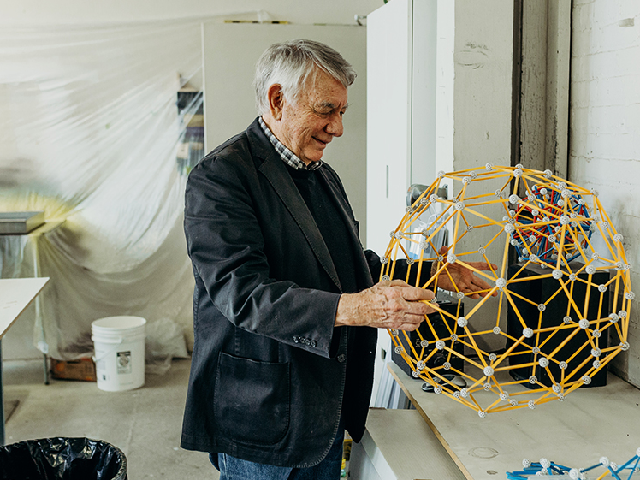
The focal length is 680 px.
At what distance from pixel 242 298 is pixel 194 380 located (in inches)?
11.9

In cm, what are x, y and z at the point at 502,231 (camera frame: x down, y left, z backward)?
(-3, -54, -202)

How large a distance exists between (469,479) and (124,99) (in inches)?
147

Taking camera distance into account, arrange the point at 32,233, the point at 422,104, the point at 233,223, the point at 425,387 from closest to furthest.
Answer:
the point at 233,223 < the point at 425,387 < the point at 422,104 < the point at 32,233

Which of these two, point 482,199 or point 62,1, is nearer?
point 482,199

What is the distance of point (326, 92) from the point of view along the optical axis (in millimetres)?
1574

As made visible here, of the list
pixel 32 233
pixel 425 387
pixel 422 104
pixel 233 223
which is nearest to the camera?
pixel 233 223

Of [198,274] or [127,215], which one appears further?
[127,215]

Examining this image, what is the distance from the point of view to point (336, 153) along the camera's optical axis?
431 centimetres

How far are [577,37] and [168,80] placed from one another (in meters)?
2.99

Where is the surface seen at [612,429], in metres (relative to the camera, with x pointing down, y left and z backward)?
(0.45, -0.70, -1.63)

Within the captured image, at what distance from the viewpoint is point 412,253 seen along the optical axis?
7.59 feet

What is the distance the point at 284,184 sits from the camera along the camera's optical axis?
1.62 metres

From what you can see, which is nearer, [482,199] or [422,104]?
[482,199]

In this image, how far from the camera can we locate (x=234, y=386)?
158 centimetres

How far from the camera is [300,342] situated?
140 cm

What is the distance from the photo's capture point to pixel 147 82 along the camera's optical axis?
4.49m

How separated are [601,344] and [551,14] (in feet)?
3.59

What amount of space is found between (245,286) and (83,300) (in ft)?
11.1

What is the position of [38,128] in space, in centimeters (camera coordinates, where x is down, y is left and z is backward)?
(-72, 181, -445)

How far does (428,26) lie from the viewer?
104 inches

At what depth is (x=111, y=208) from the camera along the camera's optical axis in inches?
179

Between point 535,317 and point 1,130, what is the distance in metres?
3.79
